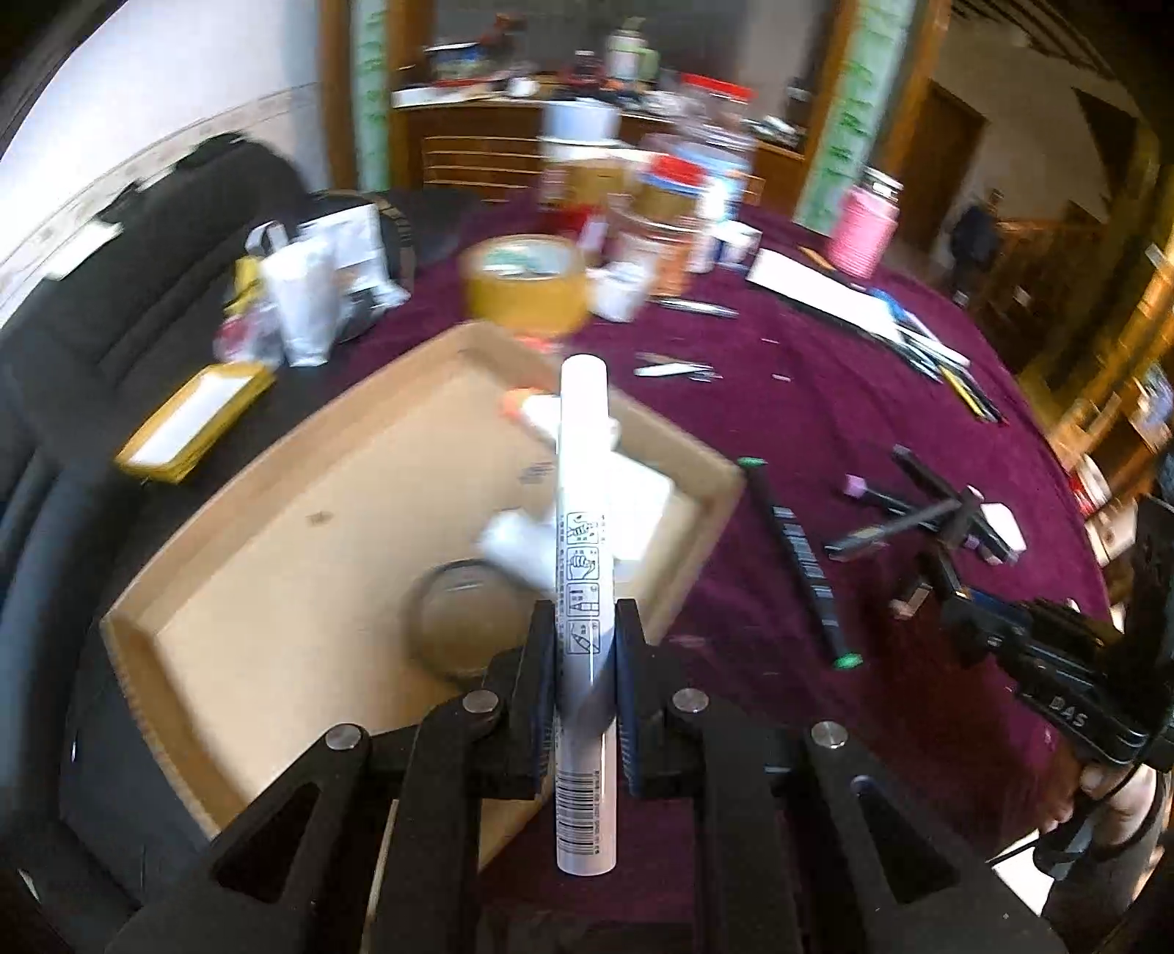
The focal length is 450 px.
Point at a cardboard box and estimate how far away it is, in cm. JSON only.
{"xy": [258, 634], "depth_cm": 17.9}
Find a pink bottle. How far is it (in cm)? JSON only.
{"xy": [866, 227], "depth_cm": 49.3}
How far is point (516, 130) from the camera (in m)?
0.952
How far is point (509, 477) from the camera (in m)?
0.259
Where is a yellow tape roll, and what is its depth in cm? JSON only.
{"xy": [523, 282], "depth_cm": 31.1}
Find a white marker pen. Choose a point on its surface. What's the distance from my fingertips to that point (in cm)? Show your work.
Where the fingertips would meet: at (584, 611), depth ≈ 13.1 cm
White marker pen: at (585, 737), depth ≈ 9.7 cm
Ahead = object depth - fingertip depth = 9.7 - 13.1 = -3.4 cm
Right of the fingertips ≈ 0.0 cm
Down from the fingertips ≈ 2.3 cm
Total distance = √(ahead² + right² + down²) = √((-3.4)² + 0.0² + 2.3²) = 4.1 cm
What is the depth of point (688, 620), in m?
0.225
